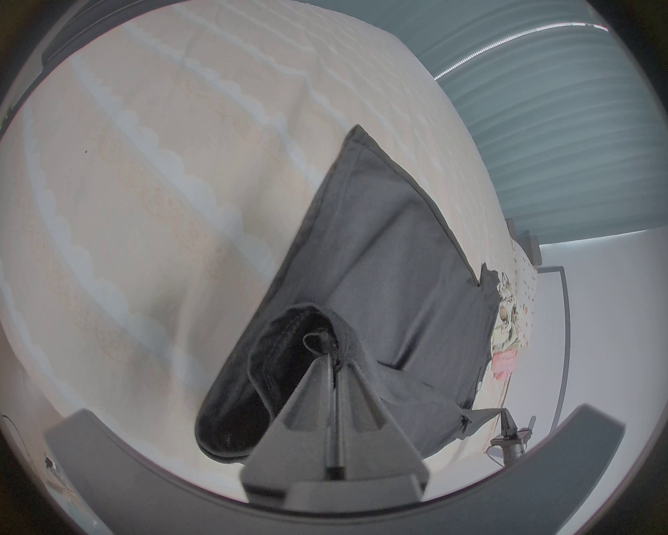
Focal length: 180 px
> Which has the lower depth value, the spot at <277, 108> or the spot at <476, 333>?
spot at <277, 108>
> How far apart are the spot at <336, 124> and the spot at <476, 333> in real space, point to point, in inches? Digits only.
18.0
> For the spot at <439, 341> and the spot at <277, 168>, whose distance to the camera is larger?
spot at <439, 341>
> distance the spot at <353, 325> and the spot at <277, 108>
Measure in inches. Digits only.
7.4
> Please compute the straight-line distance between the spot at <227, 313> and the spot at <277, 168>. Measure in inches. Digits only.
4.0
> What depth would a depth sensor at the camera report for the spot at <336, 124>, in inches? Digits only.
5.9
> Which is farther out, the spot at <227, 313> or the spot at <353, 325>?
spot at <353, 325>
